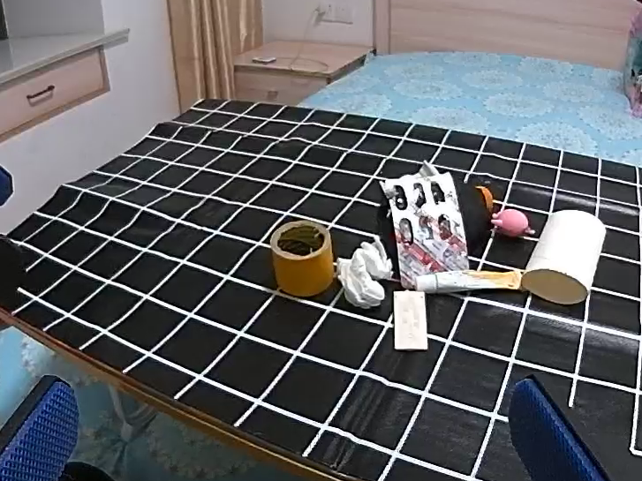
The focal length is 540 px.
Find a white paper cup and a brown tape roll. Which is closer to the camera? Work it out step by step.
White paper cup: pixel (561, 268), depth ≈ 38.3 cm
Brown tape roll: pixel (301, 248), depth ≈ 44.4 cm
Depths: 38.3 < 44.4
Closer to the camera: white paper cup
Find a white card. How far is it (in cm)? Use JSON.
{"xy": [409, 304], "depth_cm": 40.0}
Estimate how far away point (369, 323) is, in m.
0.399
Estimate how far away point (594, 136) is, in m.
1.276
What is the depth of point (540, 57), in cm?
190.7
